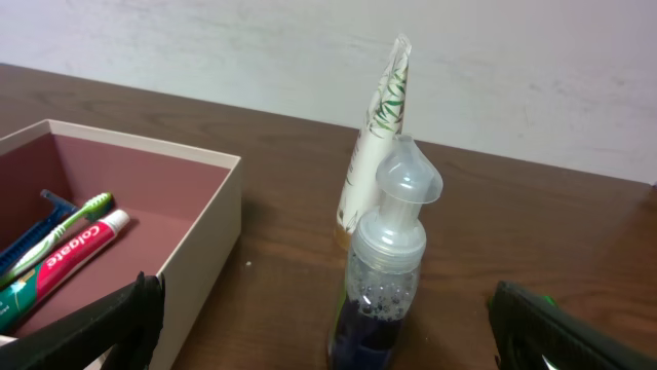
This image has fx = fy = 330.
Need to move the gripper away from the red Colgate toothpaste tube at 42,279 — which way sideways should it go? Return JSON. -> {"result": "right"}
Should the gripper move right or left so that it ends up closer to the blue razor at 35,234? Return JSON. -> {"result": "left"}
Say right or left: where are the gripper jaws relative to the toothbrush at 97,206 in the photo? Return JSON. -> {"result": "right"}
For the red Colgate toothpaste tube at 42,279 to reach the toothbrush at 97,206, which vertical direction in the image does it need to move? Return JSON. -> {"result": "up"}
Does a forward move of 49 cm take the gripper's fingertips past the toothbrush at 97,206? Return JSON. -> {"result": true}
